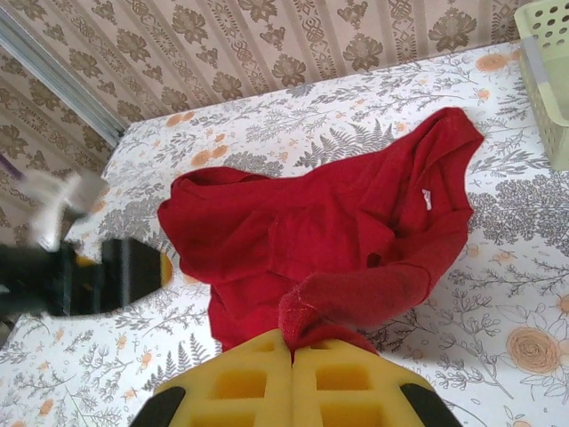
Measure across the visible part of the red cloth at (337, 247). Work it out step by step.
Real span ≈ 32.3 cm
Endpoints: (202, 281), (470, 214)
Span in pixels = √((470 - 202)² + (281 - 214)²) = 276 px
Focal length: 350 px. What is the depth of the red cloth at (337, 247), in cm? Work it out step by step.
Depth = focal length × real span / span in pixels = 350 × 32.3 / 276 = 41.0 cm
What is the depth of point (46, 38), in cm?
69.6
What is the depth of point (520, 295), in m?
0.33
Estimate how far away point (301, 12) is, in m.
0.56
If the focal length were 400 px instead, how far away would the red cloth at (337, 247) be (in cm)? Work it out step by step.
Depth = focal length × real span / span in pixels = 400 × 32.3 / 276 = 46.8 cm
